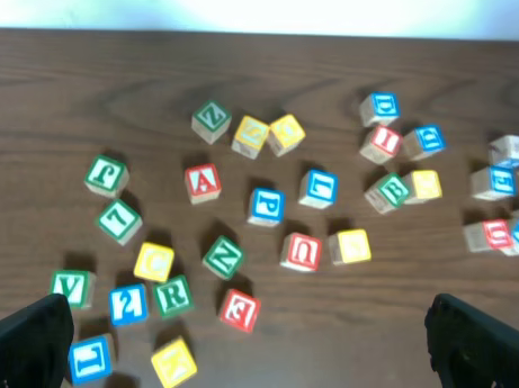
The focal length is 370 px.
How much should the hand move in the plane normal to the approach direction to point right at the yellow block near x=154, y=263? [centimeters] 8.2 left, then 13.6 down
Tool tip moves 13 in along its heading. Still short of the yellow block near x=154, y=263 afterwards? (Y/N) N.
